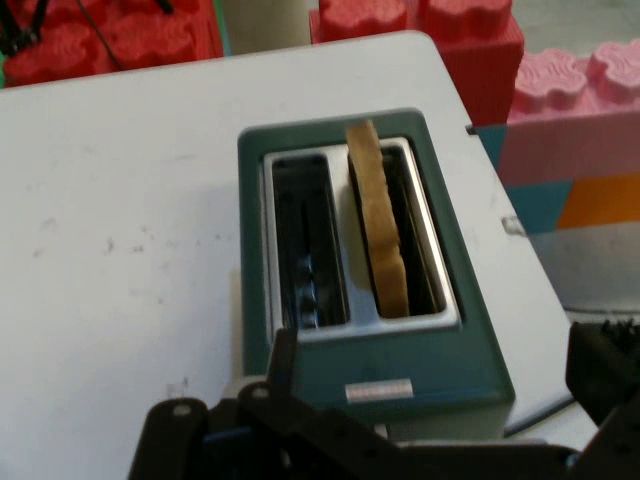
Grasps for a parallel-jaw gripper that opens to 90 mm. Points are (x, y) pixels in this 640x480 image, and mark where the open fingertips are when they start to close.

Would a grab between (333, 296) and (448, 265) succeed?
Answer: No

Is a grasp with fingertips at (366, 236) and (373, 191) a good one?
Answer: No

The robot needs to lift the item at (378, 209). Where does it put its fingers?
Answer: [[337, 216], [403, 204]]

